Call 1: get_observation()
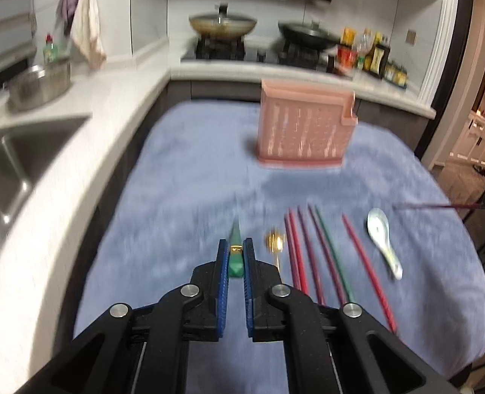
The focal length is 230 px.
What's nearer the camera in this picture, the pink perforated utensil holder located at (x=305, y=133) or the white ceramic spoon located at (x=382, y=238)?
The white ceramic spoon
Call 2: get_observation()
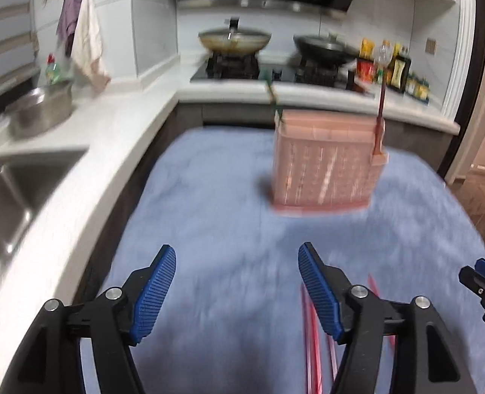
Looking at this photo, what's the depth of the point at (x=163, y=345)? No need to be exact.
208 mm
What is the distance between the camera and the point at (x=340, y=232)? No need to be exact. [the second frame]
341 mm
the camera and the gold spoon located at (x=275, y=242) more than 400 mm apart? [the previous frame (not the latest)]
No
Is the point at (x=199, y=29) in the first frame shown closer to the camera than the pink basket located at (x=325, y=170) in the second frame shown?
No
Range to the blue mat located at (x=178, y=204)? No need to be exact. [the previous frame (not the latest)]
347 mm
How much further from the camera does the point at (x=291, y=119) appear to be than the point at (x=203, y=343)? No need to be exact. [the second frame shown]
112 mm
